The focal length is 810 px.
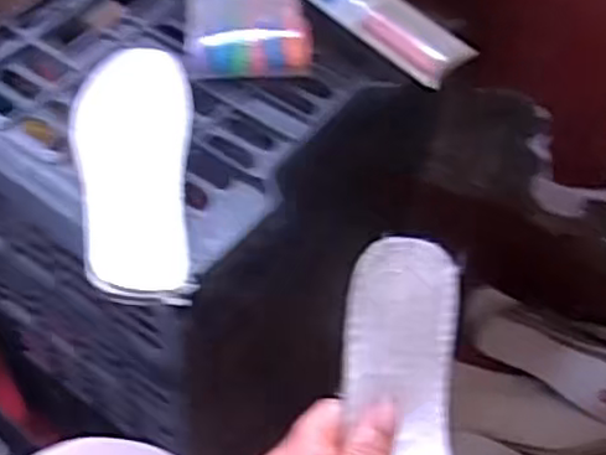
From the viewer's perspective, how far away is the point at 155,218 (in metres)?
0.48

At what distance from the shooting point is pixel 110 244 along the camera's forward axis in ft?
1.49

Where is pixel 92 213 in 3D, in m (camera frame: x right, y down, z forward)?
(-0.124, -0.007, 0.470)

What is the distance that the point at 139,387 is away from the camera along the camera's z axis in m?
0.66

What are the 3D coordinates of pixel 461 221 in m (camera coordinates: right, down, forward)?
(0.177, -0.005, 0.937)

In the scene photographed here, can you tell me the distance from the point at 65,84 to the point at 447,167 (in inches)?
18.73

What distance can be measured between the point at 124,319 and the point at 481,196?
0.49m

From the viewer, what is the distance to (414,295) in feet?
1.22

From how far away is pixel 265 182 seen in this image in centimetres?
52.2

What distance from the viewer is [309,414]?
35.5 cm

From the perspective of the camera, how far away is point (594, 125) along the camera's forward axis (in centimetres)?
80.6

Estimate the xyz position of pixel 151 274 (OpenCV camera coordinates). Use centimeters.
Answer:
(-8.5, 2.7, 44.9)

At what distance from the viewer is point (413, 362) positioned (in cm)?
37.2

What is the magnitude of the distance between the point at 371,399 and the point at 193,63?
0.32 meters

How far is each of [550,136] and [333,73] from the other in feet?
1.06

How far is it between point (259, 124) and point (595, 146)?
402mm

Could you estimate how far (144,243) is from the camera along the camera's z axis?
46.4 centimetres
